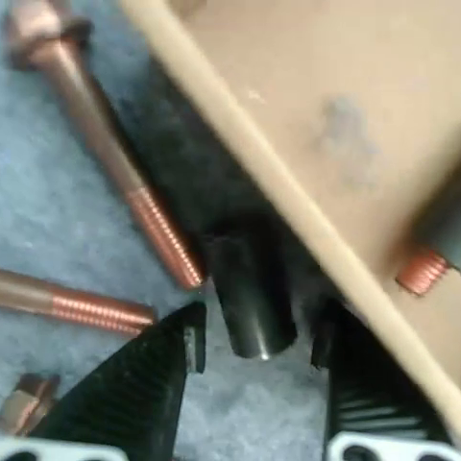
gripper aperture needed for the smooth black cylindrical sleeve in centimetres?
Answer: 1.8
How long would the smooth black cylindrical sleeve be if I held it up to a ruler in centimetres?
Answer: 3.5
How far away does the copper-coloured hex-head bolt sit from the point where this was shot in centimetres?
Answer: 10.1
